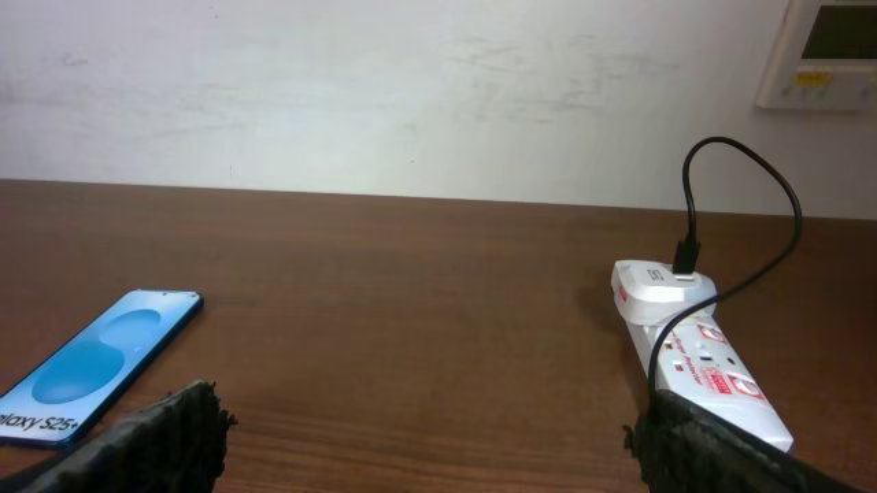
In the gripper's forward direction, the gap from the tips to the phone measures 14.9 cm.
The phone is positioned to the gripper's left.
